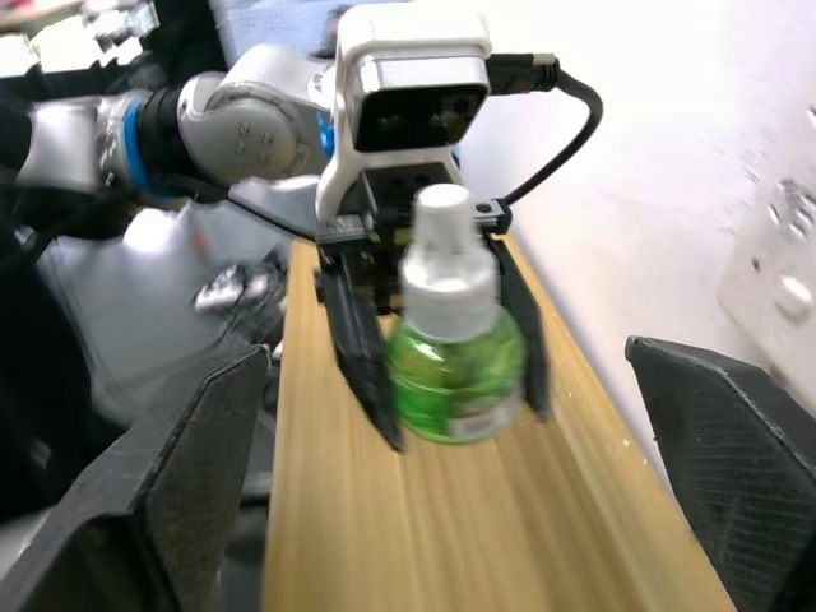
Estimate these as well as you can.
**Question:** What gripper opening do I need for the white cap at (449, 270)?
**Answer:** about 2.7 cm

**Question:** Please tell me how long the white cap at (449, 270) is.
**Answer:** about 4.5 cm

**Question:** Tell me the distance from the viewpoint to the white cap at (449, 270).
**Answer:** about 13.5 cm

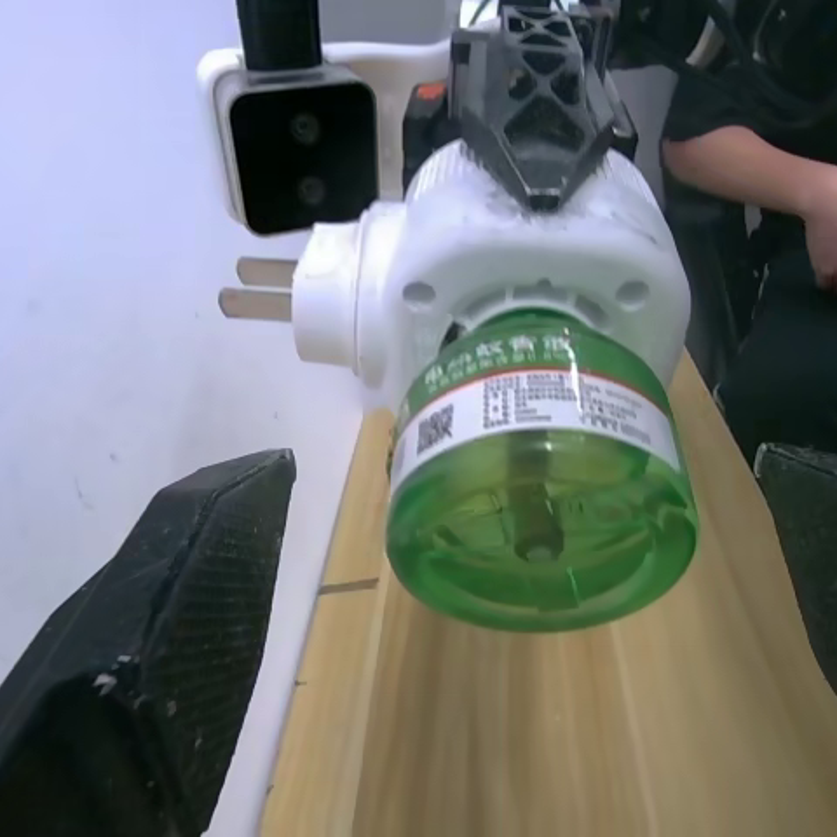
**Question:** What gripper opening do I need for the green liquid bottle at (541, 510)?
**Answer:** about 4.2 cm

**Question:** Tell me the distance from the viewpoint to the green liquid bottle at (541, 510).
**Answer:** about 9.8 cm

